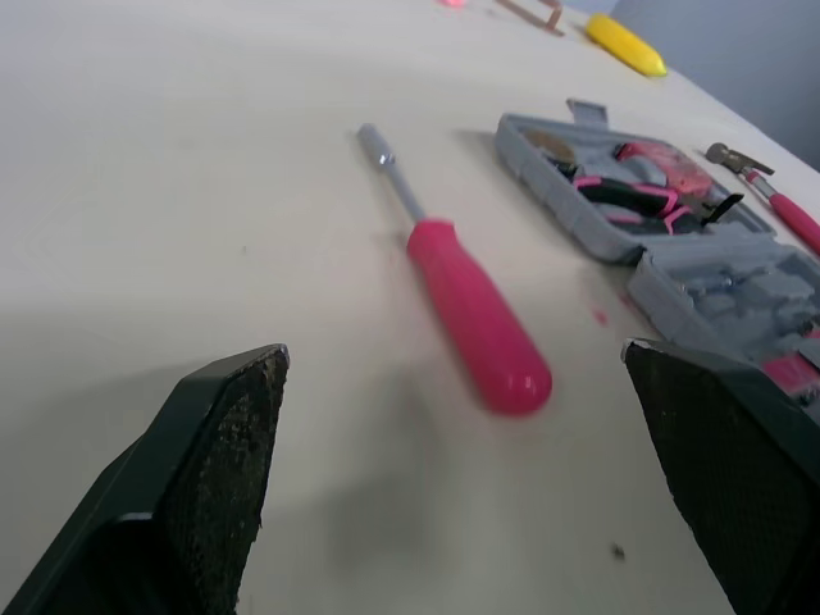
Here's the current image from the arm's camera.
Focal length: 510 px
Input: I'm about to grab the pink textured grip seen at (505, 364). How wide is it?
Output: 2.2 cm
